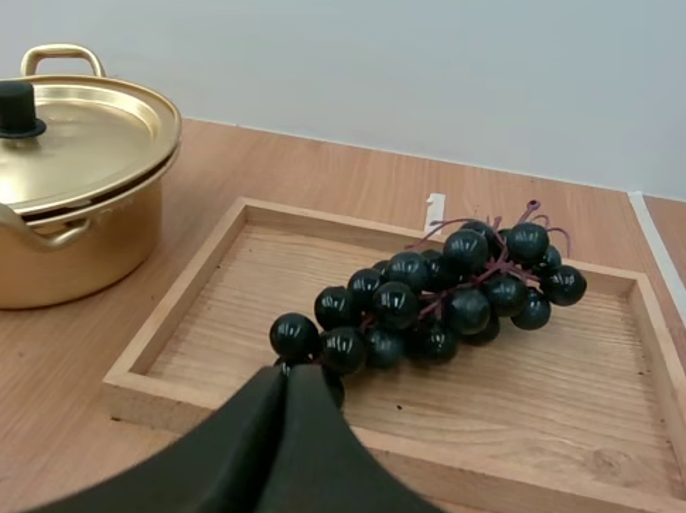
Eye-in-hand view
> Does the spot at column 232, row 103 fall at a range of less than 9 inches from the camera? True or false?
False.
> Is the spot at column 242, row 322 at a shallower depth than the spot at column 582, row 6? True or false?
True.
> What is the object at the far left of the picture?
It is a gold-coloured metal pot with a lid.
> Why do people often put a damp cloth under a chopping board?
It stops the board from sliding around while they cut.
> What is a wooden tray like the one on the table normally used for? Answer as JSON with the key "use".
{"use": "carrying or serving food and other items"}
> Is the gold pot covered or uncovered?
The pot is covered, with its lid resting on top.
